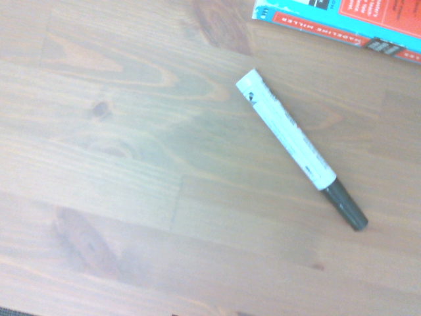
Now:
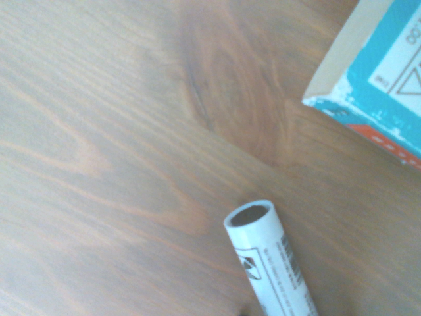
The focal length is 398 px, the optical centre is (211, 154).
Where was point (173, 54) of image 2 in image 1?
[193, 19]
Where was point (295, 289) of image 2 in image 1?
[275, 101]
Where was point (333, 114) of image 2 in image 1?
[265, 16]
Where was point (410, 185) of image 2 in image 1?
[313, 45]
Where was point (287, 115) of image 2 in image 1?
[249, 30]
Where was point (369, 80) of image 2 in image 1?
out of view
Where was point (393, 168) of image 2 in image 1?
[302, 39]
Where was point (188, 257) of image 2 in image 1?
[224, 113]
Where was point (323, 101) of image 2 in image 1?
[257, 8]
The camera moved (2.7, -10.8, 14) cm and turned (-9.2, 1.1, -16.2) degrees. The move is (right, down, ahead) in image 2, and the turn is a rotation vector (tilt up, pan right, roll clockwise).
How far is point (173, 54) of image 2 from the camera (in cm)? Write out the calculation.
Match in image 1: (193, 19)
Lens distortion: small
Corrected for the turn = (193, 19) rotated by (9.2, -1.1, 16.2) degrees = (234, -57)
Disparity in y = -57 − 54 = -111 px
Pixels from centre = -57 − 154 = -211 px
Depth = (focal length × move down − pixels from centre × move ahead) / disparity = (398 × (-10.8) − (-211) × 14) / (-111) = (-4298.4 − (-2954)) / (-111) = -1344.4 / (-111) = 12.1 cm
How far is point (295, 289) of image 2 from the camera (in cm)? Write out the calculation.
Match in image 1: (275, 101)
Lens distortion: small
Corrected for the turn = (275, 101) rotated by (9.2, -1.1, 16.2) degrees = (291, 55)
Disparity in y = 55 − 289 = -234 px
Pixels from centre = 55 − 154 = -99 px
Depth = (focal length × move down − pixels from centre × move ahead) / disparity = (398 × (-10.8) − (-99) × 14) / (-234) = (-4298.4 − (-1386)) / (-234) = -2912.4 / (-234) = 12.4 cm
